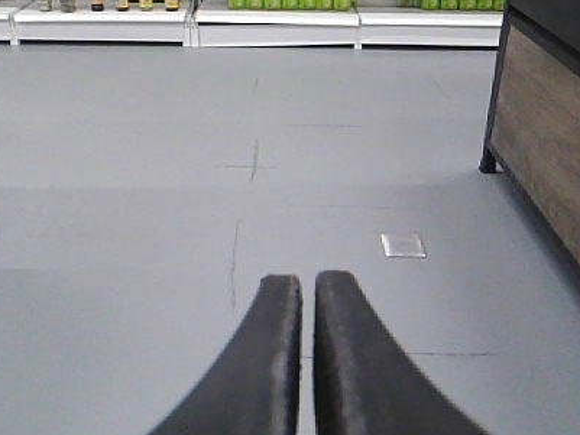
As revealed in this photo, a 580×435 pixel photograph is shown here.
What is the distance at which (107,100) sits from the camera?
3.07m

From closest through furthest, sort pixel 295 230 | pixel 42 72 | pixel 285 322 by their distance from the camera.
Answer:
1. pixel 285 322
2. pixel 295 230
3. pixel 42 72

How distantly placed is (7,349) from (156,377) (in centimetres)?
35.2

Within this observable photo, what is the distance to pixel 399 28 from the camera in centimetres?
382.5

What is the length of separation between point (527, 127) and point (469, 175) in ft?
1.46

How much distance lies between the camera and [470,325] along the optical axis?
171.0 centimetres

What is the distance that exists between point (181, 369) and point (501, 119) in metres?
1.29

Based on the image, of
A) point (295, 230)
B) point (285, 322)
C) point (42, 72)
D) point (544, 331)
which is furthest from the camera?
point (42, 72)

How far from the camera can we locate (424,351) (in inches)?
64.10

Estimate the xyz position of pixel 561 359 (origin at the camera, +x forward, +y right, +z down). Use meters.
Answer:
(1.602, 0.593, 0.307)

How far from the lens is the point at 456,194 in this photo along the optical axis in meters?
2.32

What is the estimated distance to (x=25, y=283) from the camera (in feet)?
6.08

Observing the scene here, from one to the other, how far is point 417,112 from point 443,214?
92.6 cm

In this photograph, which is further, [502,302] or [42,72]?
[42,72]

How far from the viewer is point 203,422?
0.08 meters

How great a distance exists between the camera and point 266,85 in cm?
328.3

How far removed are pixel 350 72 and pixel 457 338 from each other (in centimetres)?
206.9

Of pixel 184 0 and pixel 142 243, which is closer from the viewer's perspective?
pixel 142 243

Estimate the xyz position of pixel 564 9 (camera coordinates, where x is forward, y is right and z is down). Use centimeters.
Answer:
(159.5, 62.6, -47.4)

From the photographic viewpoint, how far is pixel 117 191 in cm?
231.4

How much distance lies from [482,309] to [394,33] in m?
2.42

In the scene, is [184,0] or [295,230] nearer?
[295,230]

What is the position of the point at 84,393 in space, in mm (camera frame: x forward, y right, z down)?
(1510, -416, 355)
